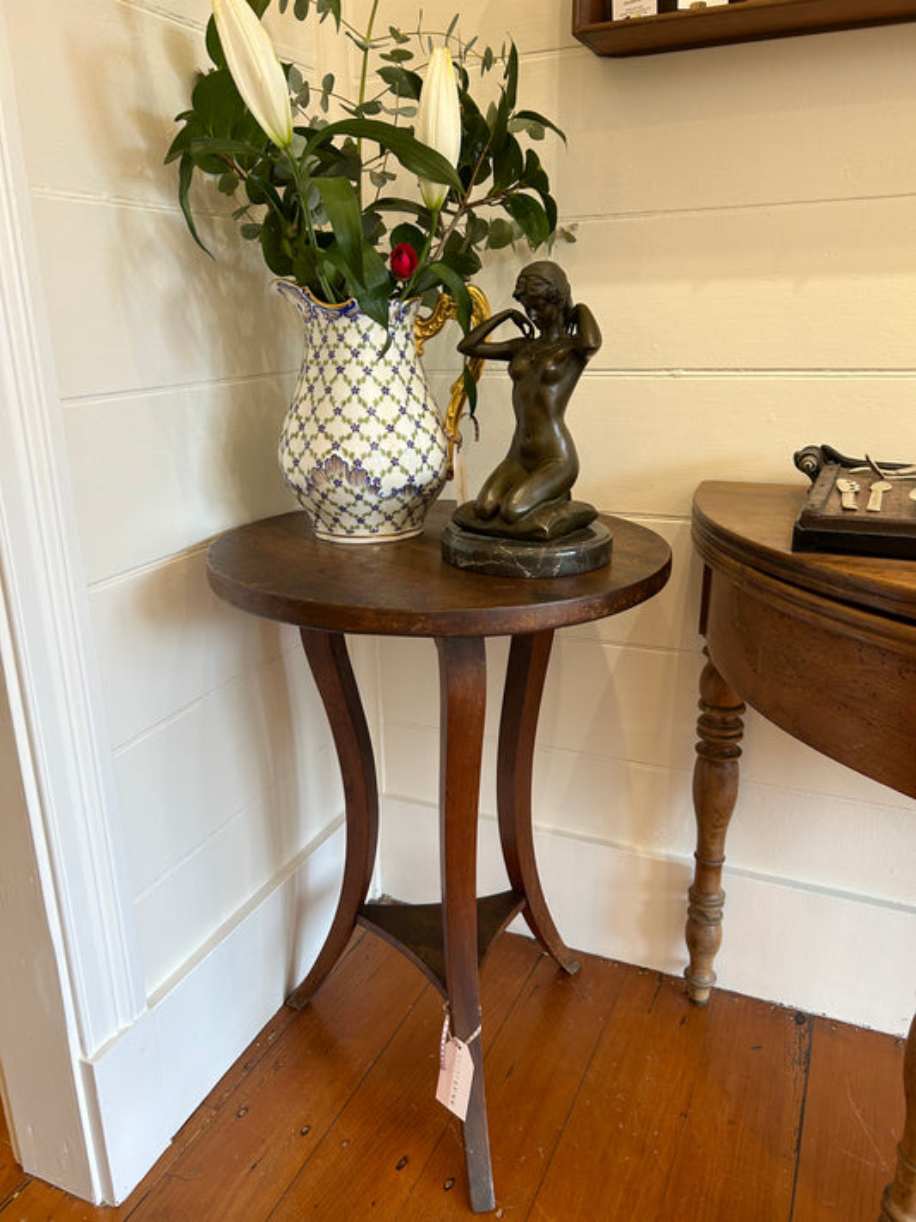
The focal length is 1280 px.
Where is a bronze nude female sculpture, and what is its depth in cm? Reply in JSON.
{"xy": [537, 408], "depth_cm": 122.0}
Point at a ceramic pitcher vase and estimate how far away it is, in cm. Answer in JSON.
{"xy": [360, 425], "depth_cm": 122.9}
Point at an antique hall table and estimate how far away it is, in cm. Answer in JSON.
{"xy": [459, 638], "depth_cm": 115.8}
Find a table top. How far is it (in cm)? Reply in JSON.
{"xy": [420, 581], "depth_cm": 116.3}
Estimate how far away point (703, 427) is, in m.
1.425
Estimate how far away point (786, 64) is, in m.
1.298
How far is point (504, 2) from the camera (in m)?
1.391
